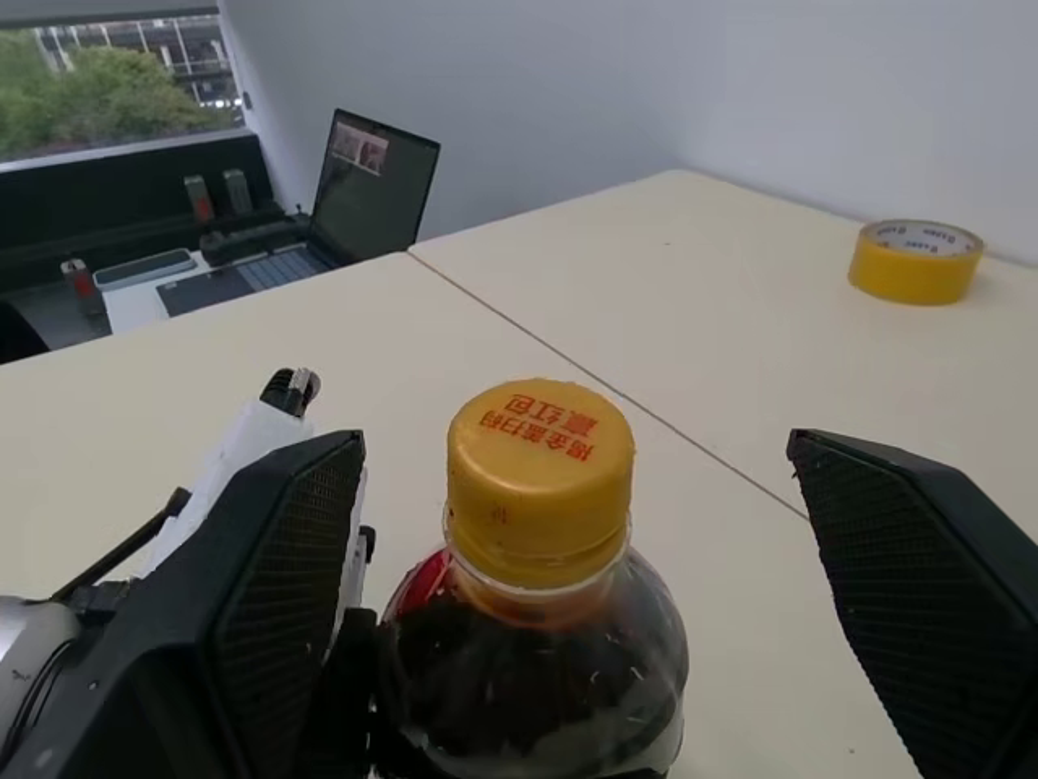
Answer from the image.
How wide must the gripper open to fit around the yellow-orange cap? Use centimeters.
2.5 centimeters
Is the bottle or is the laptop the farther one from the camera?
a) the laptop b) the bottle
a) the laptop
